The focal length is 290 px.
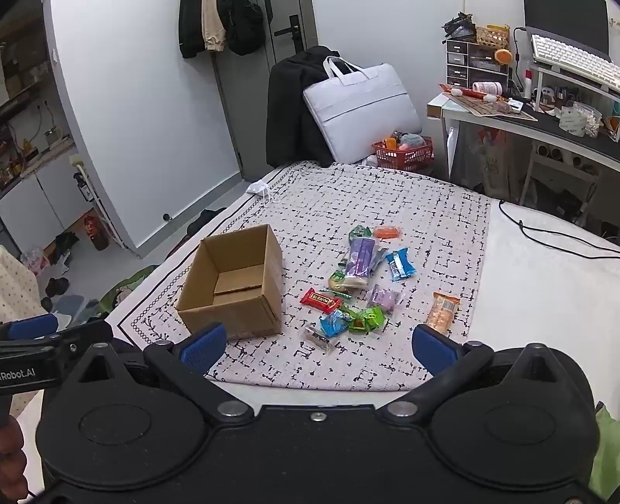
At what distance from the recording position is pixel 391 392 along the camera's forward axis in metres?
0.368

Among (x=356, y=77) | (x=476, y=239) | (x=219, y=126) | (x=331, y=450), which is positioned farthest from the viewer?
(x=219, y=126)

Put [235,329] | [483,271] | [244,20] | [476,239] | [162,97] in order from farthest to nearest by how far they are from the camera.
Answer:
1. [162,97]
2. [244,20]
3. [476,239]
4. [483,271]
5. [235,329]

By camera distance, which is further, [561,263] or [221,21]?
[221,21]

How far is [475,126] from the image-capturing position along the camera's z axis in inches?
34.84

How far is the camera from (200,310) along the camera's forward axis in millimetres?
414

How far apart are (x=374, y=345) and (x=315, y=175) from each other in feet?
1.911

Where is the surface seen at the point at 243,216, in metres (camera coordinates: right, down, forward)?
(-0.204, -0.108, 0.769)

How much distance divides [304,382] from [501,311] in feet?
1.161

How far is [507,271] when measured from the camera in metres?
0.487

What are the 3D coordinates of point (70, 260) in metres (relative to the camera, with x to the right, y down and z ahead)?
(-1.879, 0.038, 1.594)

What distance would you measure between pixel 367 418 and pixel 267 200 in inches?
31.02

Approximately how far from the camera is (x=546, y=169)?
2.789 ft

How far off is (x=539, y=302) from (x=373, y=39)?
3.664 feet

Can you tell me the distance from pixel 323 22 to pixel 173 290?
1.231 metres

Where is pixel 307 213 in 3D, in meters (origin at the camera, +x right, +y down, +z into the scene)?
(-0.028, -0.108, 0.724)

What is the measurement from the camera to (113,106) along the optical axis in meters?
1.051

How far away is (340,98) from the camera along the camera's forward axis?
2.693ft

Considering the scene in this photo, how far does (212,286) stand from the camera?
568mm

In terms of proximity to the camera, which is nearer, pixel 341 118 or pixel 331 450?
pixel 331 450

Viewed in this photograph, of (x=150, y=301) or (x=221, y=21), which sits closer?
(x=150, y=301)

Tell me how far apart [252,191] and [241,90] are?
1062mm

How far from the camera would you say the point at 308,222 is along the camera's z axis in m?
0.698
